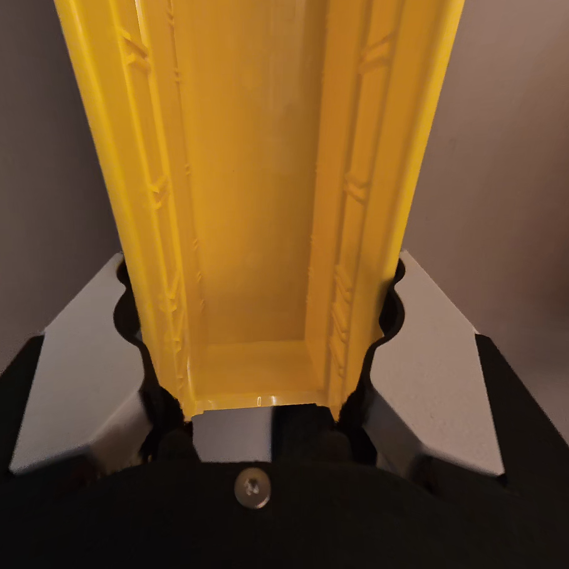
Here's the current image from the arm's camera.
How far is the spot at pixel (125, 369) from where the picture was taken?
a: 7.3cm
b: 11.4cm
a
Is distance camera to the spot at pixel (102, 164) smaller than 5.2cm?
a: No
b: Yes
a
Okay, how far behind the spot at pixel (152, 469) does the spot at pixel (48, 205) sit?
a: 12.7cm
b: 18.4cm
a
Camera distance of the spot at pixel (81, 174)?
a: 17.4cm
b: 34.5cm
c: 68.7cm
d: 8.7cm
a
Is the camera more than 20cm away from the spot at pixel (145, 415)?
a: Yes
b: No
b
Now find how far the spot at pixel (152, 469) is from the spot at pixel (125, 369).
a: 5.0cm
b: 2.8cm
b
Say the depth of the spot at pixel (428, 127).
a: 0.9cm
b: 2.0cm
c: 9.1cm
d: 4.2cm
c
